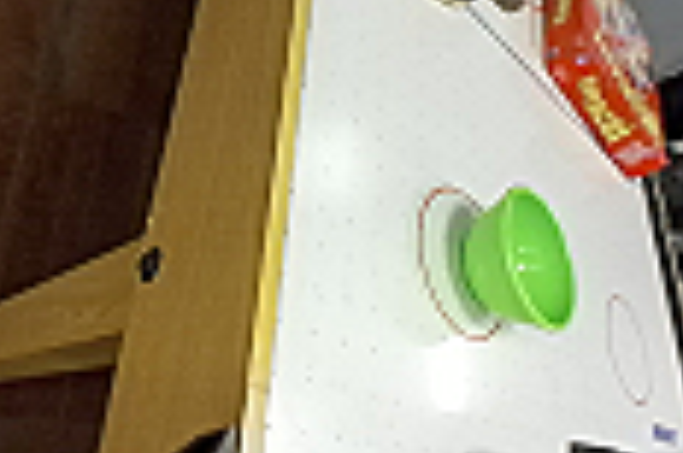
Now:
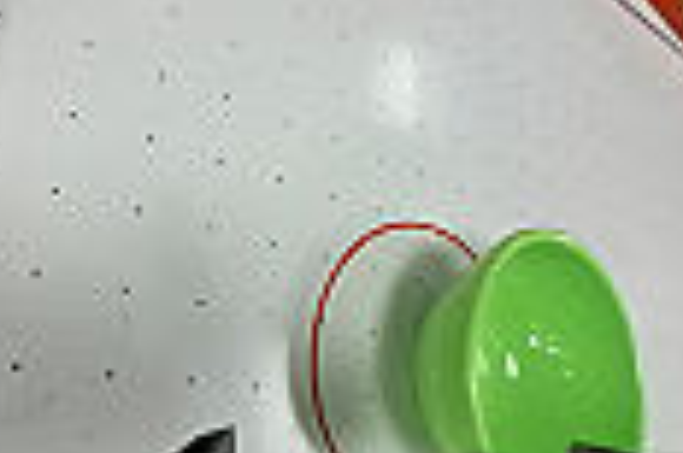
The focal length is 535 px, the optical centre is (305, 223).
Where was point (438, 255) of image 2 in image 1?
[466, 210]
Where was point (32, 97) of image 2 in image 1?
[316, 95]
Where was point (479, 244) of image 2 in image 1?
[485, 206]
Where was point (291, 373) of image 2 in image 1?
[412, 247]
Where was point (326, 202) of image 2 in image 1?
[420, 170]
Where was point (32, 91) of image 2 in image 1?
[316, 92]
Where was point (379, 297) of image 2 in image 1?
[444, 223]
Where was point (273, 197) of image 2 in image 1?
[399, 161]
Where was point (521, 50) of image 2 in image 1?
[498, 111]
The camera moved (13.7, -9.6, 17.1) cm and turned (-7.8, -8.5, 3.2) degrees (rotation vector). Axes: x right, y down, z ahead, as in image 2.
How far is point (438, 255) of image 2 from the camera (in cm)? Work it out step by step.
Match in image 1: (466, 210)
Lens distortion: small
Without the rotation = (466, 210) rotated by (7.8, 8.5, -3.2) degrees = (557, 121)
Disparity in y = 121 − 255 = -134 px
Pixels from centre = 121 − 223 = -102 px
Depth = (focal length × move down − pixels from centre × move ahead) ÷ disparity = (535 × (-9.6) − (-102) × 17.1) ÷ (-134) = (-5136 − (-1744.2)) ÷ (-134) = -3391.8 ÷ (-134) = 25.3 cm
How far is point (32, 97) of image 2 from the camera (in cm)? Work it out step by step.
Match in image 1: (316, 95)
Lens distortion: small
Without the rotation = (316, 95) rotated by (7.8, 8.5, -3.2) degrees = (389, 10)
Disparity in x = 389 − 32 = 357 px
Pixels from centre = 389 − 305 = 84 px
Depth = (focal length × move right − pixels from centre × move ahead) ÷ disparity = (535 × 13.7 − 84 × 17.1) ÷ 357 = (7329.5 − 1436.4) ÷ 357 = 5893.1 ÷ 357 = 16.5 cm
